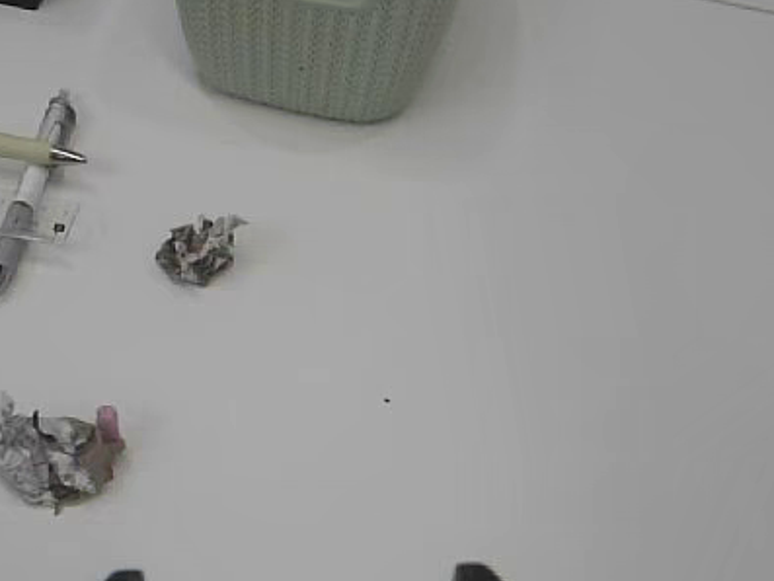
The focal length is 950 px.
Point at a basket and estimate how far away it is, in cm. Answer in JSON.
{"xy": [322, 39], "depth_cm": 47.6}
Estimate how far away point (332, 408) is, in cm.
41.0
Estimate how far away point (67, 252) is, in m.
0.448
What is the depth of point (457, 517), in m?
0.384
